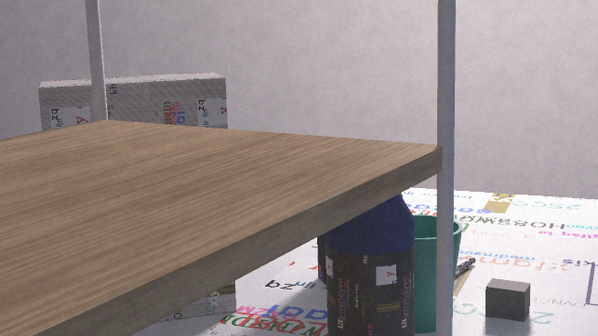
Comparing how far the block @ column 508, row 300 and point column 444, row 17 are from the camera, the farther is the block @ column 508, row 300.
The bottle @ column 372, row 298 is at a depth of 0.569 m.
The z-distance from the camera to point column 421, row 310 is 0.672 m.
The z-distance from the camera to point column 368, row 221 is 0.561 m.
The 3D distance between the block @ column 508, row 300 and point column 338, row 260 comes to 0.203 m.
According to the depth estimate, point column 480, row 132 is 2.785 m from the camera.
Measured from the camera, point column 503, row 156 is 2.783 m away.
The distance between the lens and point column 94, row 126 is 0.586 m.
